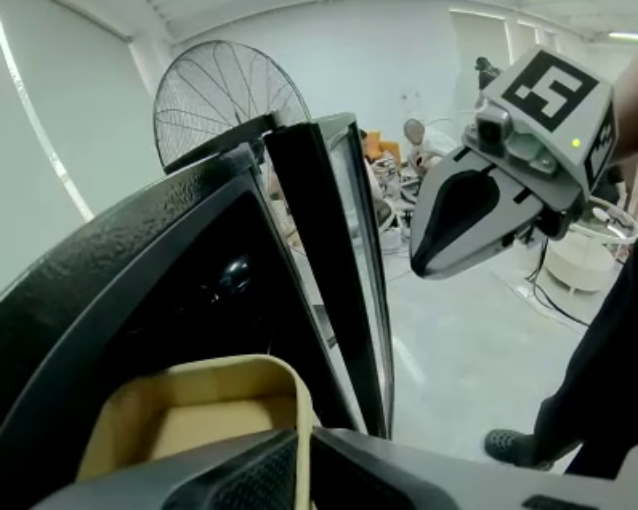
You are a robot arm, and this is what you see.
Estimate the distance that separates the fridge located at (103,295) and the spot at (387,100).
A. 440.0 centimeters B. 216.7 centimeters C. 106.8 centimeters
A. 440.0 centimeters
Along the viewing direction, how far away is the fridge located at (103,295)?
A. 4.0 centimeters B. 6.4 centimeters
B. 6.4 centimeters
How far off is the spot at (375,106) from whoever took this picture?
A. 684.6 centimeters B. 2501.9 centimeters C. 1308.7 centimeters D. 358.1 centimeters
D. 358.1 centimeters
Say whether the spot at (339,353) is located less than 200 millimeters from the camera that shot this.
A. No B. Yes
A. No
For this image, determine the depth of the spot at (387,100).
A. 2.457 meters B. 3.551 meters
B. 3.551 meters
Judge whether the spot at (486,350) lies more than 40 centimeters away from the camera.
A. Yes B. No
A. Yes
